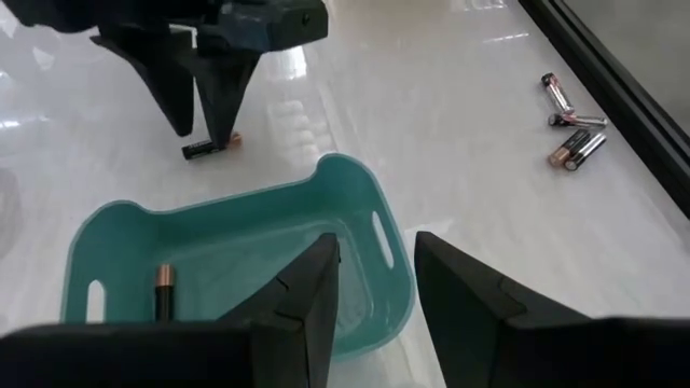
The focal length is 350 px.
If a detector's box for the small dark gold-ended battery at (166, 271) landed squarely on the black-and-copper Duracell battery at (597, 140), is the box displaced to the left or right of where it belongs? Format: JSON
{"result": "right"}
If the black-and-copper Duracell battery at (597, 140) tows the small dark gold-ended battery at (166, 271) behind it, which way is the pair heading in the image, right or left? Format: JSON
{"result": "right"}
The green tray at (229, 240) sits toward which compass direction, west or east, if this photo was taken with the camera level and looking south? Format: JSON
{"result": "east"}
